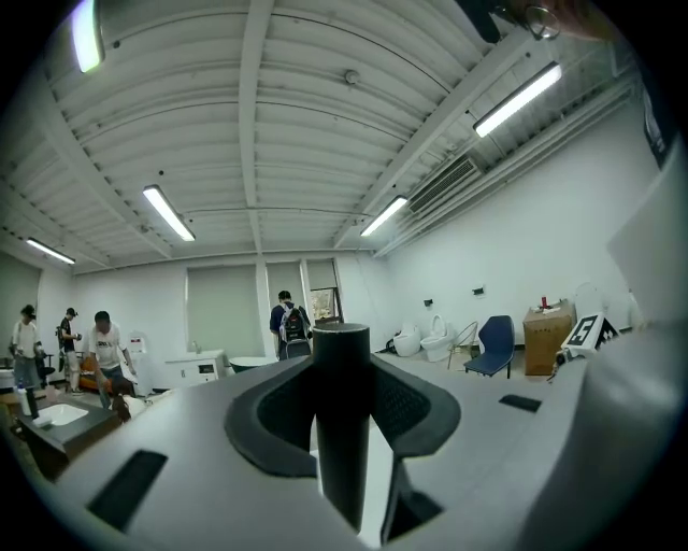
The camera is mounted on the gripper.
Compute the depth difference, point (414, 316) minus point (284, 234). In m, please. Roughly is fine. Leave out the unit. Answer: 0.6
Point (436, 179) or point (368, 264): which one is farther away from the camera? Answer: point (368, 264)
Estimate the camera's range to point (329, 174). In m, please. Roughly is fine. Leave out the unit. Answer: 1.8
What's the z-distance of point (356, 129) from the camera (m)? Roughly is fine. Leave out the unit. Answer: 1.2
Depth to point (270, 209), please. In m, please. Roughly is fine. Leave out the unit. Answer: 1.9
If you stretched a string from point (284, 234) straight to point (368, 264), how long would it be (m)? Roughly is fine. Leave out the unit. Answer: 2.3
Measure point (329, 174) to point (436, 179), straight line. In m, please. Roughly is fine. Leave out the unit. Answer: 1.5
